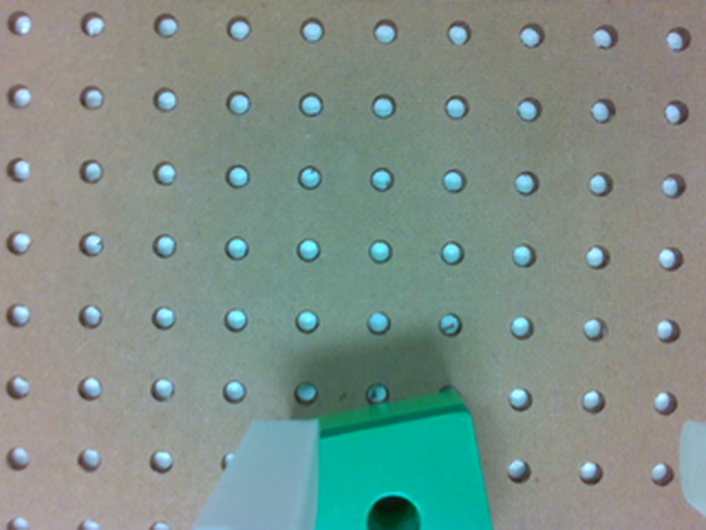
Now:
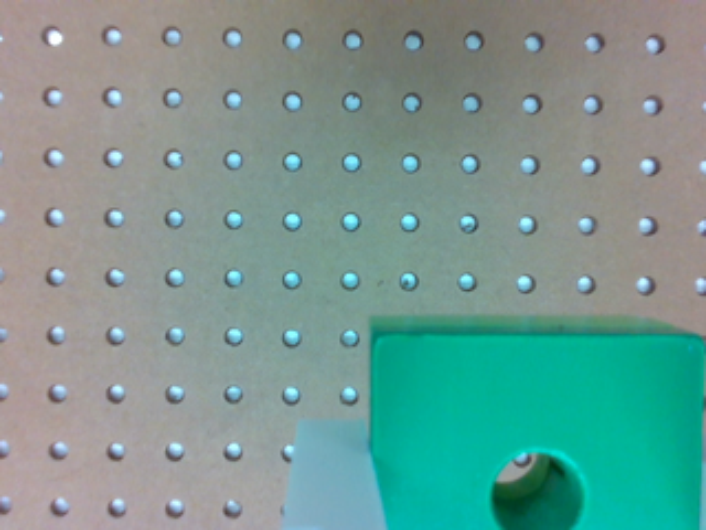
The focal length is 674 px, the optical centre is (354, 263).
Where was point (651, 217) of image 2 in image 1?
[672, 320]
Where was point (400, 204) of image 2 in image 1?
[367, 301]
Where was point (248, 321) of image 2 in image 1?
[180, 441]
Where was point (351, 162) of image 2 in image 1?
[309, 249]
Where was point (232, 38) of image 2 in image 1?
[166, 99]
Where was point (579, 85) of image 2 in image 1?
[584, 160]
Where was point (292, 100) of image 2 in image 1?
[237, 174]
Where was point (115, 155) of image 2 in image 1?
[21, 239]
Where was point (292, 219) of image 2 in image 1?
[236, 317]
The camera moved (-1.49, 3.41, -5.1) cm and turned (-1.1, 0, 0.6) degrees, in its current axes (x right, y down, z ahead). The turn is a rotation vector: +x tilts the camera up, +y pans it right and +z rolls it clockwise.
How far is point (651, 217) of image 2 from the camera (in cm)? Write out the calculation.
In image 1: (672, 320)
Lens distortion: small
With the camera's turn undone = (672, 320) rotated by (1.1, 0, -0.6) degrees = (672, 304)
Shift in y = 304 - 217 = 87 px
Pixels from centre = 304 - 263 = 41 px
Depth = (focal length * move down - pixels from centre * move ahead) / shift = (674 * 3.41 - 41 * (-5.1)) / 87 = (2298.34 - (-209.1)) / 87 = 2507.44 / 87 = 28.8 cm
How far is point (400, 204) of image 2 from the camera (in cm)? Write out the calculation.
In image 1: (367, 301)
Lens distortion: small
With the camera's turn undone = (367, 301) rotated by (1.1, 0, -0.6) degrees = (367, 288)
Shift in y = 288 - 204 = 84 px
Pixels from centre = 288 - 263 = 25 px
Depth = (focal length * move down - pixels from centre * move ahead) / shift = (674 * 3.41 - 25 * (-5.1)) / 84 = (2298.34 - (-127.5)) / 84 = 2425.84 / 84 = 28.9 cm
